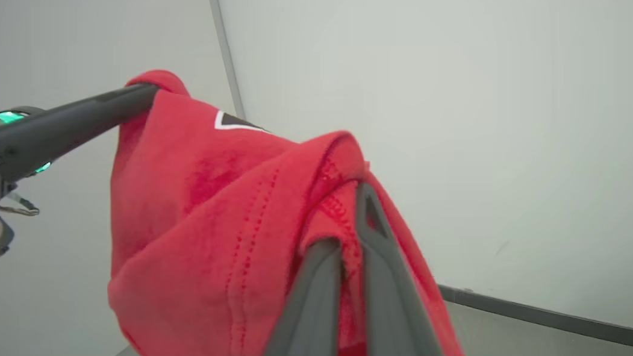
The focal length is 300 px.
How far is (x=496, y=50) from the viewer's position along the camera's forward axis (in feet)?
1.761

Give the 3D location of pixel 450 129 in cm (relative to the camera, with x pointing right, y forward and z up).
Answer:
(29.1, 63.2, 10.5)

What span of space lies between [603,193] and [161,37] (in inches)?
40.45

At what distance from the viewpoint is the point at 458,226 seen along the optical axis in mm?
691

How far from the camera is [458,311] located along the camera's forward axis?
758mm

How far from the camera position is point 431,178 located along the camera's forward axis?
0.691 m

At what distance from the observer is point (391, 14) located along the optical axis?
625 millimetres

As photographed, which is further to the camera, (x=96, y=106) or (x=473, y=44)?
(x=473, y=44)

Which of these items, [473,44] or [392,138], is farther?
[392,138]

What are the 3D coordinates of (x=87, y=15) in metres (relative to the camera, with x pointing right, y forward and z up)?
(-0.479, 0.643, 0.339)

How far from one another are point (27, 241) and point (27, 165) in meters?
0.636

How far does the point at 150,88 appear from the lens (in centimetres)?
17.2

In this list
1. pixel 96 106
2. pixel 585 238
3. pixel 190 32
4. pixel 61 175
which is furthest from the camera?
pixel 190 32

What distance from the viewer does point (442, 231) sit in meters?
0.718

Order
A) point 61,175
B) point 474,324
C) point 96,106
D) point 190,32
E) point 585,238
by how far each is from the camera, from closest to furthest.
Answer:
point 96,106, point 585,238, point 61,175, point 474,324, point 190,32

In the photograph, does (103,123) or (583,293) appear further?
(583,293)

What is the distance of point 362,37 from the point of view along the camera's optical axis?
677 millimetres

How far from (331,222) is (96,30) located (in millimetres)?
809

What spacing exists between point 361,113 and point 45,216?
0.705 meters

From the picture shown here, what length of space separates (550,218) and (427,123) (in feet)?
1.053

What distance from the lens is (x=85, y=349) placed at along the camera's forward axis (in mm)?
681

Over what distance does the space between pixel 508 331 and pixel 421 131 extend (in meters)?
0.534

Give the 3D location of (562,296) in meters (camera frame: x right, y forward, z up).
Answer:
(0.545, 0.606, -0.263)
